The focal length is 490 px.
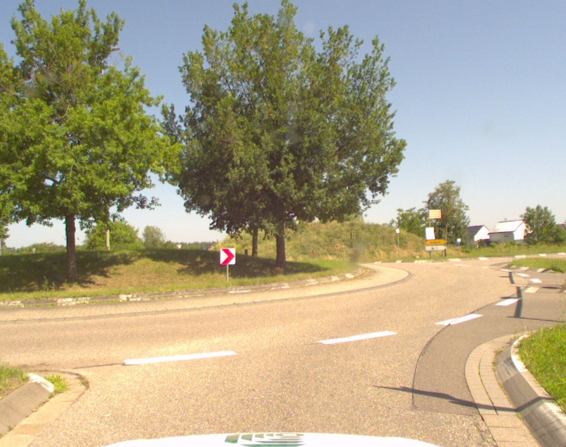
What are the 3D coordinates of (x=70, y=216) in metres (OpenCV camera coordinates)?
(-6.95, -0.22, 15.56)

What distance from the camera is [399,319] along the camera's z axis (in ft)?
31.5

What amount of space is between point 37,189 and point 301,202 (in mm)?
8200

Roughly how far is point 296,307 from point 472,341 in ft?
15.7

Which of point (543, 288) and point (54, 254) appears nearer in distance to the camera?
point (543, 288)

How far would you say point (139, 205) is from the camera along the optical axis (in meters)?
17.0

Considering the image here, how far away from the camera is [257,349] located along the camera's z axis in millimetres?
7035

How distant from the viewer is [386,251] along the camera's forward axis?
165ft

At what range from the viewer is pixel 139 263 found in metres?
18.1

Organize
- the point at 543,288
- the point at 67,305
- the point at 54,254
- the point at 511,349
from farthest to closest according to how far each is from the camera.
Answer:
the point at 54,254 → the point at 543,288 → the point at 67,305 → the point at 511,349

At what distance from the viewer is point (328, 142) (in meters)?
16.7

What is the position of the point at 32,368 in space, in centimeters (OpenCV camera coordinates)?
(-313, 179, 584)

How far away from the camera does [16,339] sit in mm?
8298

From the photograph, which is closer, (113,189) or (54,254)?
(113,189)

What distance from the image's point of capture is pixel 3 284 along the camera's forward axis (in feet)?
49.5

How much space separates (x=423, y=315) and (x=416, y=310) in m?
0.69

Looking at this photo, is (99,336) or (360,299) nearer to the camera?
(99,336)

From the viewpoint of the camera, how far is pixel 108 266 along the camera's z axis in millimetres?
17193

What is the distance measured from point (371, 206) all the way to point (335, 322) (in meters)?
11.4

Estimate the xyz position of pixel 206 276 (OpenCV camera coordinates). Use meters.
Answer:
(-2.80, 1.91, 17.42)

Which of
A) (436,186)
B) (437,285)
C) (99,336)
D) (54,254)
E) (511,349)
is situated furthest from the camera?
(436,186)

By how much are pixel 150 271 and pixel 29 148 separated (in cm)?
573

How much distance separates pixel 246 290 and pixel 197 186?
4755 millimetres
